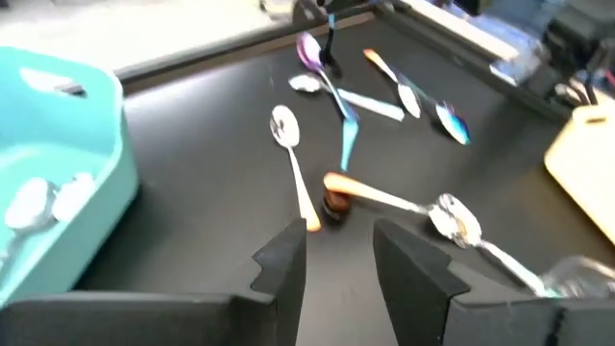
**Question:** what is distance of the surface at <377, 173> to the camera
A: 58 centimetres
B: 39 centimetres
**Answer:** B

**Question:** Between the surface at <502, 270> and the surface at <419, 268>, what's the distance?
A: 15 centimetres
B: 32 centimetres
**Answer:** B

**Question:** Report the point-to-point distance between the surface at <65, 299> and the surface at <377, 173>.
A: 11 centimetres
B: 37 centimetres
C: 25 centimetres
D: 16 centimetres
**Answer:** B

